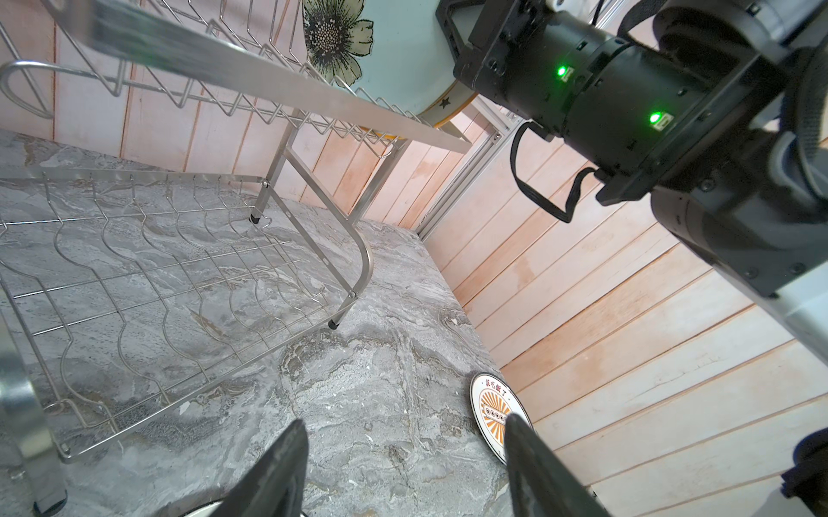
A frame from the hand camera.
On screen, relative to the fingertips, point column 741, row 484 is lower.
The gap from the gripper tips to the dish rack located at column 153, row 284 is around 390 mm.
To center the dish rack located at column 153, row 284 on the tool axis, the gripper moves 300 mm left and 87 mm down.
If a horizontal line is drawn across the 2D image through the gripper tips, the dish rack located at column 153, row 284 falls above it.
